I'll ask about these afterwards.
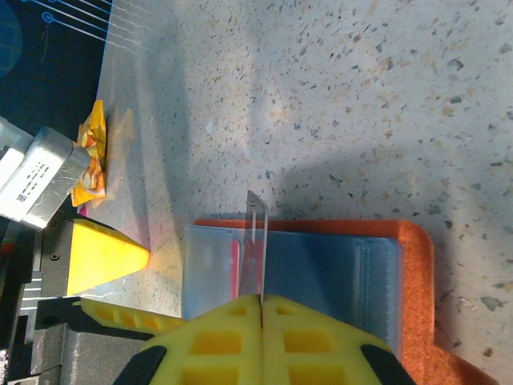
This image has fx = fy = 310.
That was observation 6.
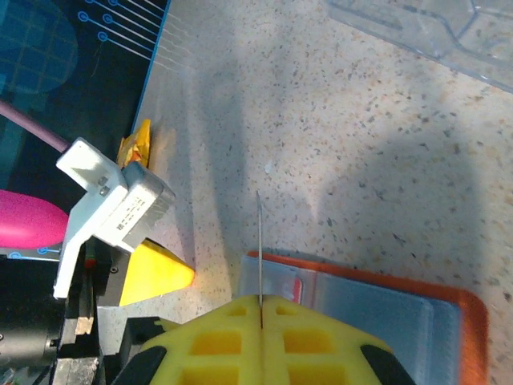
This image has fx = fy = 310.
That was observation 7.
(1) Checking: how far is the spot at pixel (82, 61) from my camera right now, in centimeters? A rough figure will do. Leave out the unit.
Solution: 60
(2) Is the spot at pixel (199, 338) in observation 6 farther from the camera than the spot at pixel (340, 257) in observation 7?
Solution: No
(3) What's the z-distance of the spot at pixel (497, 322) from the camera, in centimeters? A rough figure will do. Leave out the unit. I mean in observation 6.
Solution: 7
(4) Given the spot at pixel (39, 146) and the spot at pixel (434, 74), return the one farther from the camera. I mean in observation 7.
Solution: spot at pixel (39, 146)
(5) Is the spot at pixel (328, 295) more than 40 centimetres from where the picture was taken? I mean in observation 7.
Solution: No
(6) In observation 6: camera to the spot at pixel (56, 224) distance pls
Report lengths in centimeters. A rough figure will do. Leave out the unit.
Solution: 22
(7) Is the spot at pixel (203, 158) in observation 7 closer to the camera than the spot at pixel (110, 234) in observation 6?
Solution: No
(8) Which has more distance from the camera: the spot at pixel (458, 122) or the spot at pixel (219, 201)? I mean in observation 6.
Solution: spot at pixel (219, 201)
